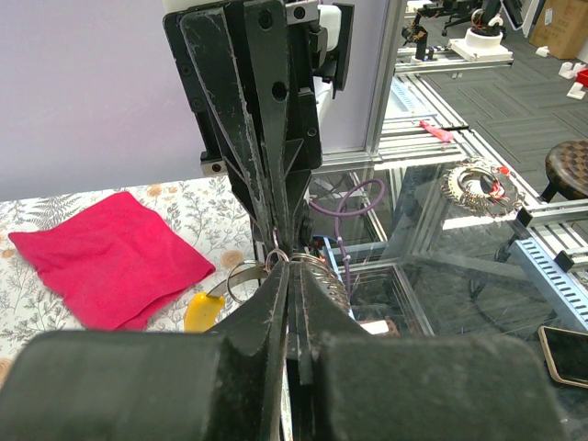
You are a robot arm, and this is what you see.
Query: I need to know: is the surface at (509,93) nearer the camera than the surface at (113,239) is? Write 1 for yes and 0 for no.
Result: 0
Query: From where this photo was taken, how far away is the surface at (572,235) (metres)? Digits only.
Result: 0.659
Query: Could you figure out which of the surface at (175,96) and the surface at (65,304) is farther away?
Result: surface at (175,96)
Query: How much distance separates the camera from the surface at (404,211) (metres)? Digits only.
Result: 0.706
